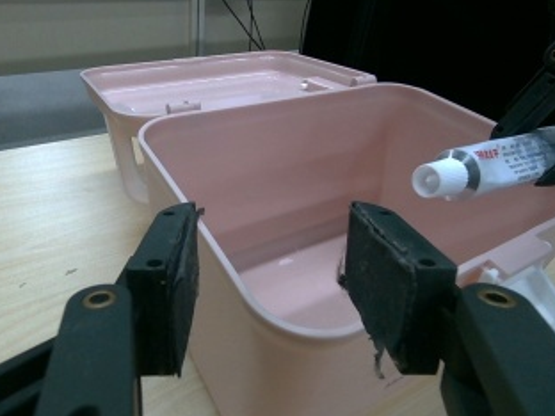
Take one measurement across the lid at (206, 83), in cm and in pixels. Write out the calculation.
Actual size ≈ 21.8 cm
Endpoints: (91, 95), (352, 69)
Size in pixels = √((352 − 91)² + (95 − 69)²) = 262 px
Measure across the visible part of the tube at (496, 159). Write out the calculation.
Actual size ≈ 2.1 cm
Endpoints: (492, 140), (503, 187)
Size in pixels = √((503 − 492)² + (187 − 140)²) = 48 px
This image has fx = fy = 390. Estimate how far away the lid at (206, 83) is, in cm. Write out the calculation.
Depth = focal length × actual size / size in pixels = 390 × 21.8 / 262 = 32.5 cm
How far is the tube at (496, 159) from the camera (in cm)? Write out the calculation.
Depth = focal length × actual size / size in pixels = 390 × 2.1 / 48 = 17.1 cm
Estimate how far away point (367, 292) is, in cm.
8.8
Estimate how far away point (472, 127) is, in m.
0.26
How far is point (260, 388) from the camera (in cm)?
14.3
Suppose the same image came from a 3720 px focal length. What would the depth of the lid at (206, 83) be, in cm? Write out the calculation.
Depth = focal length × actual size / size in pixels = 3720 × 21.8 / 262 = 309.5 cm
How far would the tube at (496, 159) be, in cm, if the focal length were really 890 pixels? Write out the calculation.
Depth = focal length × actual size / size in pixels = 890 × 2.1 / 48 = 38.9 cm
